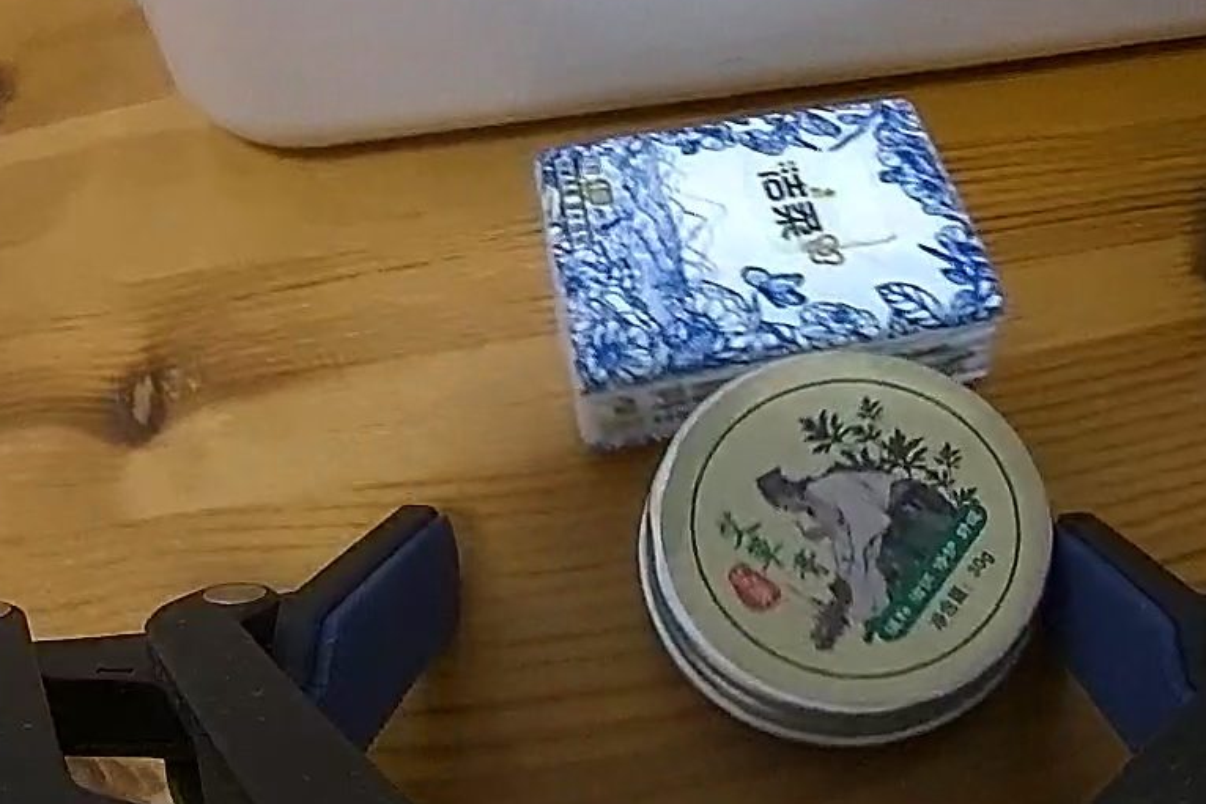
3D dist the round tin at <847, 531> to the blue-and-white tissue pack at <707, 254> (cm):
5.2
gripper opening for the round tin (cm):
4.7
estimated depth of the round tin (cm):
13.5
